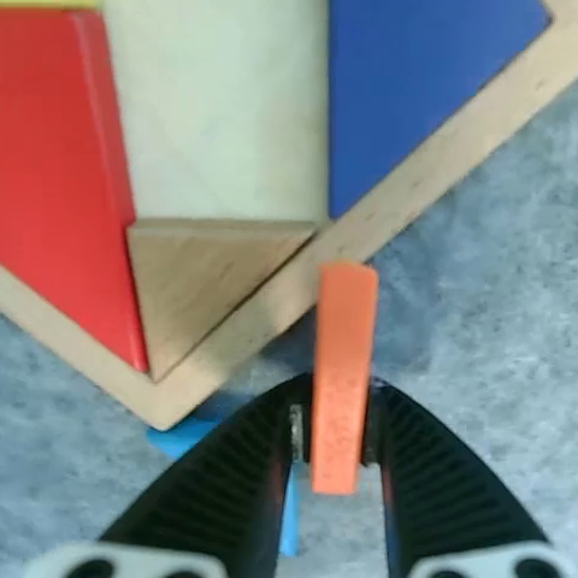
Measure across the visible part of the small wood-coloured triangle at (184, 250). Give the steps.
Real size ≈ 2.2 cm
Endpoints: (154, 219), (236, 304)
Apparent size = sqrt((236 - 154)^2 + (304 - 219)^2) = 118 px
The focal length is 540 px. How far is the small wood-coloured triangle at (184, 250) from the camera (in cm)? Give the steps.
Distance = focal length * real size / apparent size = 540 * 2.2 / 118 = 10.1 cm
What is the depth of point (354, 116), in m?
0.09
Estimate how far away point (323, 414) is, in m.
0.10
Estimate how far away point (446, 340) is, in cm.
11.9
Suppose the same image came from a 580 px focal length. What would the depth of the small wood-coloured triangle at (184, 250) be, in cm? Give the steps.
Distance = focal length * real size / apparent size = 580 * 2.2 / 118 = 10.8 cm
